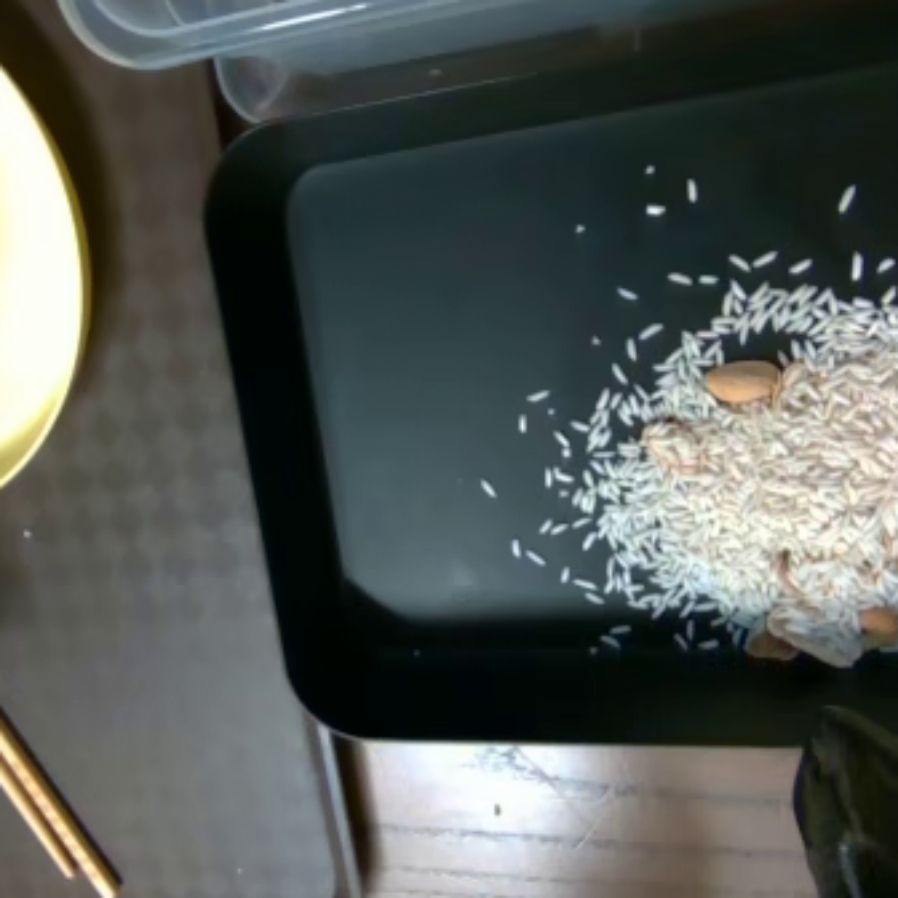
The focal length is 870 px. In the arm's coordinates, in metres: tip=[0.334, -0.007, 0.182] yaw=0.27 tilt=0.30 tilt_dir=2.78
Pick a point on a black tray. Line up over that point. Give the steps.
Black tray: at (415, 284)
Going straight down, the gripper lands at: (509, 428)
Gap right in the image ~ -0.031 m
Gap up in the image ~ 0.045 m
Image right, in the arm's axes = (cos(yaw), sin(yaw)) = (cos(0.27), sin(0.27)) = (0.964, 0.267)
Image up, in the arm's axes = (-sin(yaw), cos(yaw)) = (-0.267, 0.964)
Move = gap right * image right + gap up * image up = -0.031 * (0.964, 0.267) + 0.045 * (-0.267, 0.964) = (-0.042, 0.035) m
Target = tip + move = (0.334, -0.007) + (-0.042, 0.035) = (0.292, 0.028) m
Distance to move = sqrt((-0.042)**2 + 0.035**2) = 0.055 m
Lined up to begin with (within 0.02 m)? 0.055 >= 0.02, so no
